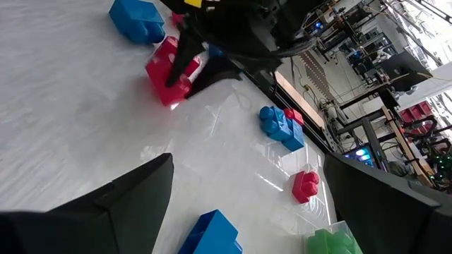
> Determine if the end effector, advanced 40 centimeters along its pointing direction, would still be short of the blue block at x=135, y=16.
No.
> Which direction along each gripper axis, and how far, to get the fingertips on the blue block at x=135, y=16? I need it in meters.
It's 0.135 meters left, 0.089 meters up and 0.250 meters forward in the gripper's frame.
